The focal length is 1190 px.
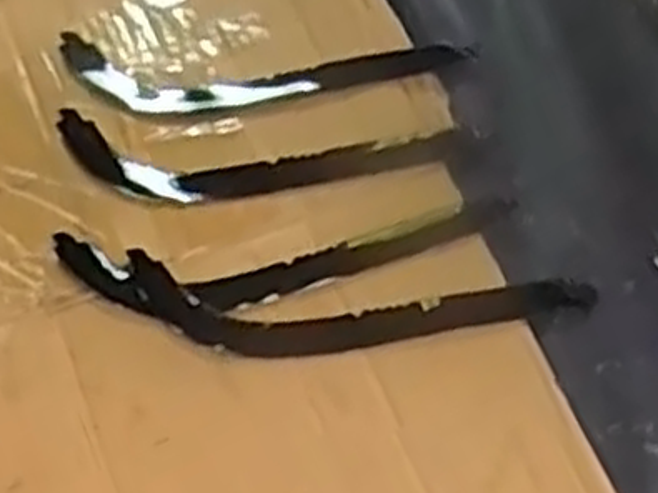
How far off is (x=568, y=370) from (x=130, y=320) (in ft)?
0.66

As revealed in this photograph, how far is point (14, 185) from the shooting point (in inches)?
23.64

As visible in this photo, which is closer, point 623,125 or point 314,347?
point 314,347

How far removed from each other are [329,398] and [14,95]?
23.7 cm

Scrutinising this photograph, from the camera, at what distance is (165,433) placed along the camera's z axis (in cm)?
52.8

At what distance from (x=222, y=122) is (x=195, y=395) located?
14.8cm

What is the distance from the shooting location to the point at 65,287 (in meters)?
0.57

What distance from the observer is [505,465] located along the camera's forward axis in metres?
0.51

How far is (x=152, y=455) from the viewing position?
0.53 m

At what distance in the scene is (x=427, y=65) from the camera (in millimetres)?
620

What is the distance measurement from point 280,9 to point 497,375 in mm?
241

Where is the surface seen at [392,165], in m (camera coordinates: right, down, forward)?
(0.031, -0.040, 0.592)

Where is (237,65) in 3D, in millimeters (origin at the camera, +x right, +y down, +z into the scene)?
(-49, -96, 635)

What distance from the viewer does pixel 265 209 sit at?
583 millimetres

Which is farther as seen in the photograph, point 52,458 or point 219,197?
point 219,197

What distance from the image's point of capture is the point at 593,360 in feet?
1.76

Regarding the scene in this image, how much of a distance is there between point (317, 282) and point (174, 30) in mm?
172

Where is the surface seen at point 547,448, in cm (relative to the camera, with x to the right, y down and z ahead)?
(9.3, 8.6, 50.7)

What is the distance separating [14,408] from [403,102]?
241mm

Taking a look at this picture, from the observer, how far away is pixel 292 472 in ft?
1.70

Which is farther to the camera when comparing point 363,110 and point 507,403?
point 363,110
